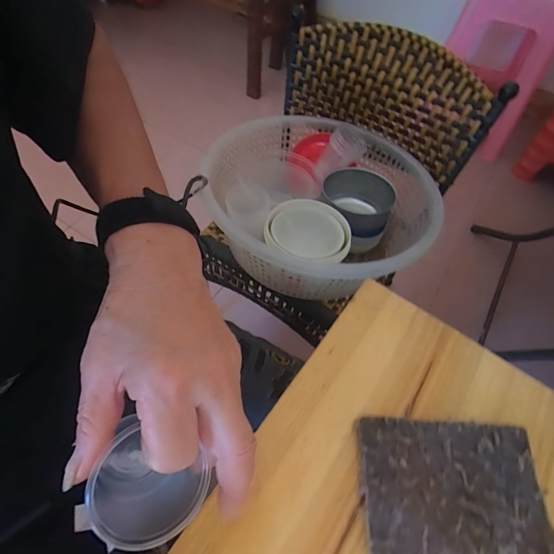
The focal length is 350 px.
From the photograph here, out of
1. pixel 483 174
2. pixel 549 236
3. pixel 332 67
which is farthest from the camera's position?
pixel 483 174

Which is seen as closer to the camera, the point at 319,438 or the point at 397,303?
the point at 319,438

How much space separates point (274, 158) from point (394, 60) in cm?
25.0

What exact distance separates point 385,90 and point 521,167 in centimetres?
103.0

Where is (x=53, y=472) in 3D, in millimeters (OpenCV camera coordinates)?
(-177, 154, 277)

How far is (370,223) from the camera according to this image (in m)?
0.56

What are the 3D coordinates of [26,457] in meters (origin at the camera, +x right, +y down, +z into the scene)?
(-0.194, 0.140, 0.272)

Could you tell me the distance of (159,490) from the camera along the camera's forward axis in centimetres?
23.9

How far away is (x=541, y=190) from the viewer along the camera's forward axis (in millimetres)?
1279

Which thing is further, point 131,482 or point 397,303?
point 397,303

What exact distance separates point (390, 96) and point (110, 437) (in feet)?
2.08

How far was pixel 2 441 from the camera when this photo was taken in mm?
267

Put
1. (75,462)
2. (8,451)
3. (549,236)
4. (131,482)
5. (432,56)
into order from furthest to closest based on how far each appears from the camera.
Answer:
1. (549,236)
2. (432,56)
3. (8,451)
4. (131,482)
5. (75,462)

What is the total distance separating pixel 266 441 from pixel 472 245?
1091mm

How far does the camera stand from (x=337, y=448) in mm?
258

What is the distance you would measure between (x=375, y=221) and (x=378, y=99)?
225mm

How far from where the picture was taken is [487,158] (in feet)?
4.82

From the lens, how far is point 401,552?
21.8cm

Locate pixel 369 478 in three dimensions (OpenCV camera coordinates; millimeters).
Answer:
(63, 139, 241)

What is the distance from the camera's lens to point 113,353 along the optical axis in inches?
7.05

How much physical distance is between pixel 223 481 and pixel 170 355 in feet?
0.24

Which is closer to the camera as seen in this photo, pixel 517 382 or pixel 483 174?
pixel 517 382

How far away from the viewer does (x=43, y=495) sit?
27.4 centimetres
